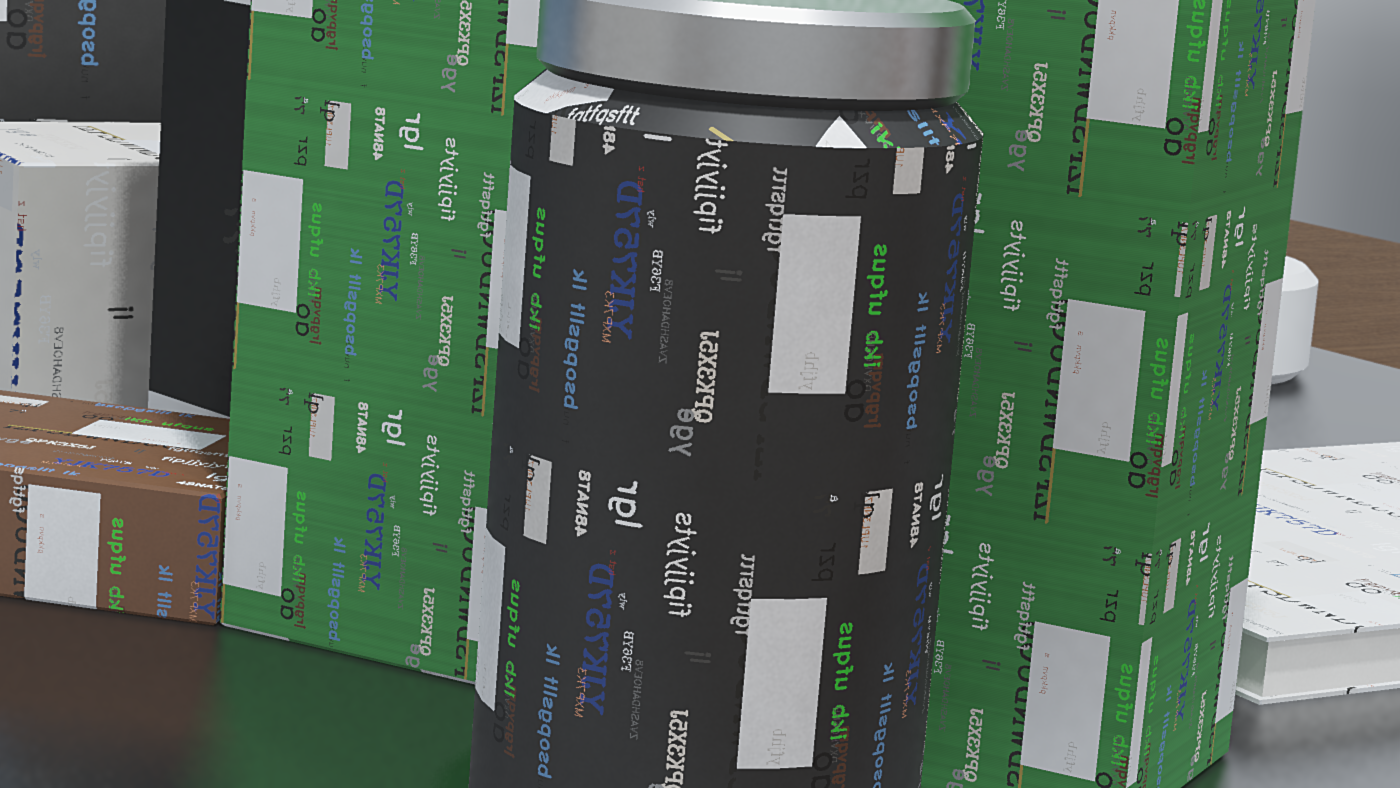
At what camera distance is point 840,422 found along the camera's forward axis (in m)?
0.487

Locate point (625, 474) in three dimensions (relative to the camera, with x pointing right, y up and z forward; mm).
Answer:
(-11, -12, 487)

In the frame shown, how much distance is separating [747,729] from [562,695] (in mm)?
30

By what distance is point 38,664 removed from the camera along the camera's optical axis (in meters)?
0.610

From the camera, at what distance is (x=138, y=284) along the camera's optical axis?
0.806 m

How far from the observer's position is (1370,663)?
665 mm

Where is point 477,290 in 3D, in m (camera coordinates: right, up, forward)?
(-0.043, 0.020, 0.606)

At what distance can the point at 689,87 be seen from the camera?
0.477m

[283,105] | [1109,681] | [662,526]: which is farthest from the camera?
[283,105]

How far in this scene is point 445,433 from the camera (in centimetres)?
61.4

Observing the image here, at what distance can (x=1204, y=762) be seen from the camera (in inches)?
23.60

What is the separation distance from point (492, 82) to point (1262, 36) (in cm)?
14.4

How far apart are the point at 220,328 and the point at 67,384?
0.285 feet

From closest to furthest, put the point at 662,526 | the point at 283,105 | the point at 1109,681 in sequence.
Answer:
the point at 662,526 < the point at 1109,681 < the point at 283,105

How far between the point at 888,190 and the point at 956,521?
101mm

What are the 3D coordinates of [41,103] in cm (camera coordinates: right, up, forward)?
(-18.5, 8.1, 88.7)

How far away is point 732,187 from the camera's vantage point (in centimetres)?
47.5

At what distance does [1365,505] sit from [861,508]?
0.315m

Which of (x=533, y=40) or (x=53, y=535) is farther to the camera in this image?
(x=53, y=535)

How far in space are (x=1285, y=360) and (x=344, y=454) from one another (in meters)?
0.454

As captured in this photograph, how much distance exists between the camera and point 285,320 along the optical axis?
2.058ft
